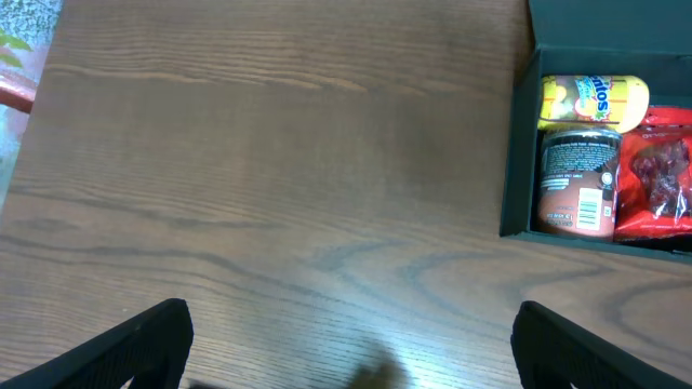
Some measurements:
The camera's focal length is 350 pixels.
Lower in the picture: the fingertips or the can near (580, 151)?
The fingertips.
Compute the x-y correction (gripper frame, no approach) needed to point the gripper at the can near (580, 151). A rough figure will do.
Right 0.21m / down 0.03m.
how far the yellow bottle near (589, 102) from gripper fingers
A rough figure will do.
Roughly 0.36m.
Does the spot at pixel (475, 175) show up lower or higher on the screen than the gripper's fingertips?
Higher.
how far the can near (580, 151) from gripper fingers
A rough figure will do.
Roughly 0.32m.
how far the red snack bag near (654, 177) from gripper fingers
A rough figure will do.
Roughly 0.38m.
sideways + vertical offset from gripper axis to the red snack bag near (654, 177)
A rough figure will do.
Right 0.29m / down 0.06m.
